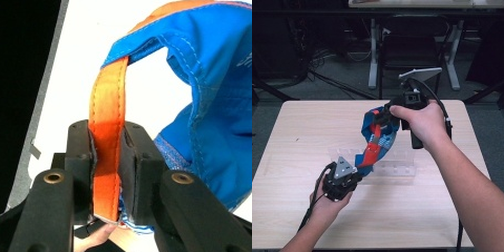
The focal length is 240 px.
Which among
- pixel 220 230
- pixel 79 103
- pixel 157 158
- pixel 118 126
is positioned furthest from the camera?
pixel 79 103

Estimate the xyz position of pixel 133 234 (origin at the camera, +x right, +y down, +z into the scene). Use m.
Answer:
(0.011, 0.181, 0.412)

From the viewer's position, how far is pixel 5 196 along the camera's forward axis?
4.579 ft

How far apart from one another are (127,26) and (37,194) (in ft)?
1.418

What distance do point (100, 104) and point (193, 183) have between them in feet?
0.147

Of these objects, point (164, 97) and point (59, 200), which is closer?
point (59, 200)

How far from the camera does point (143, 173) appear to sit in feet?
0.254

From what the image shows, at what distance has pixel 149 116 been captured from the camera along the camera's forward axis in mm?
410

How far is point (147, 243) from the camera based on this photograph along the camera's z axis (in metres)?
0.397

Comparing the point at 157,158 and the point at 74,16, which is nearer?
the point at 157,158

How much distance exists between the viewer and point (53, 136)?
54.0cm

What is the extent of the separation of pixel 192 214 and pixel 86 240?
239 mm

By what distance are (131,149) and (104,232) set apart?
8.61 inches

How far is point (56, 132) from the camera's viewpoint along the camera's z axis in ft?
1.755

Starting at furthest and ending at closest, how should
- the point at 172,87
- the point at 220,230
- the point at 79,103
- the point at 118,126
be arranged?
the point at 79,103, the point at 172,87, the point at 118,126, the point at 220,230

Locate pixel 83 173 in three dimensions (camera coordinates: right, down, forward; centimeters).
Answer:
(-1.4, 1.5, 7.6)

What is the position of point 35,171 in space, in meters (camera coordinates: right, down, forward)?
(-0.223, 0.112, 0.569)

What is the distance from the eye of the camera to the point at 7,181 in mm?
1362

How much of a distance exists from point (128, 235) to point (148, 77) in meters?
0.268

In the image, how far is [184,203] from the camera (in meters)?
0.063

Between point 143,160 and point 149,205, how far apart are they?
17 mm

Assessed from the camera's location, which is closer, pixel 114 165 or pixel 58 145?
pixel 114 165

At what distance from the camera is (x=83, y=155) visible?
77 millimetres
